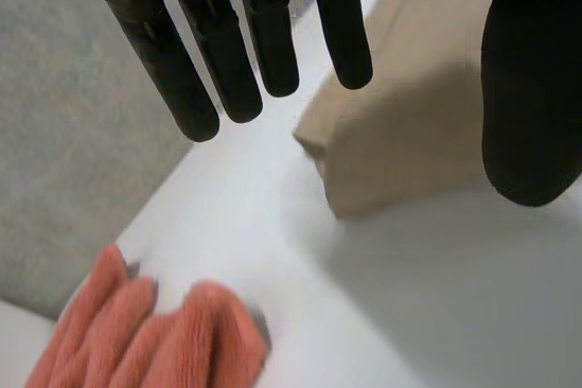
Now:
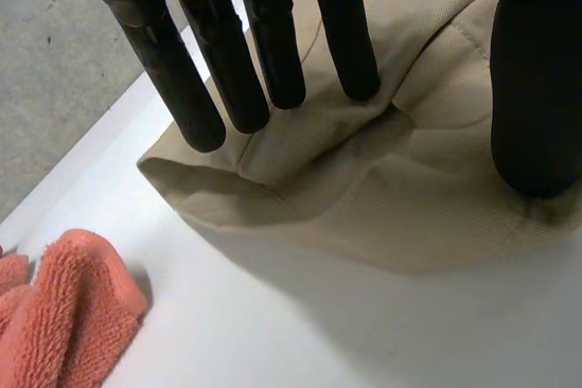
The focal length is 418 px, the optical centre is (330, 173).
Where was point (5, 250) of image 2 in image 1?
[129, 264]
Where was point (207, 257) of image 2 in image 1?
[318, 310]
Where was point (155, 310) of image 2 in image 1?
[274, 354]
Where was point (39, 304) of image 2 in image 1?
[185, 350]
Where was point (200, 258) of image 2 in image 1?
[312, 310]
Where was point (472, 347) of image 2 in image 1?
out of view
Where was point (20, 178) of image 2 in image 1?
[134, 198]
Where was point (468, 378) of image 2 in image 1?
out of view
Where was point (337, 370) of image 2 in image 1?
out of view
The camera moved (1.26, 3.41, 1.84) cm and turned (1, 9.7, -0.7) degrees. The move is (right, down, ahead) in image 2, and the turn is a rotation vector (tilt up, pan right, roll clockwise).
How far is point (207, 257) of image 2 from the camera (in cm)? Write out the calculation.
In image 1: (318, 310)
Lens distortion: small
With the camera's turn undone = (318, 310) rotated by (-1, -9.7, 0.7) degrees = (244, 320)
Parallax in y = 320 − 257 = 63 px
Pixels from centre = 320 − 173 = 147 px
Depth = (focal length × move down − pixels from centre × move ahead) ÷ parallax = (418 × 3.41 − 147 × 1.84) ÷ 63 = (1425.38 − 270.48) ÷ 63 = 1154.9 ÷ 63 = 18.3 cm
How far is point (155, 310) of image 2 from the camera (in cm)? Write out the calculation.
In image 1: (274, 354)
Lens distortion: small
With the camera's turn undone = (274, 354) rotated by (-1, -9.7, 0.7) degrees = (196, 369)
Parallax in y = 369 − 310 = 59 px
Pixels from centre = 369 − 173 = 196 px
Depth = (focal length × move down − pixels from centre × move ahead) ÷ parallax = (418 × 3.41 − 196 × 1.84) ÷ 59 = (1425.38 − 360.64) ÷ 59 = 1064.74 ÷ 59 = 18.0 cm
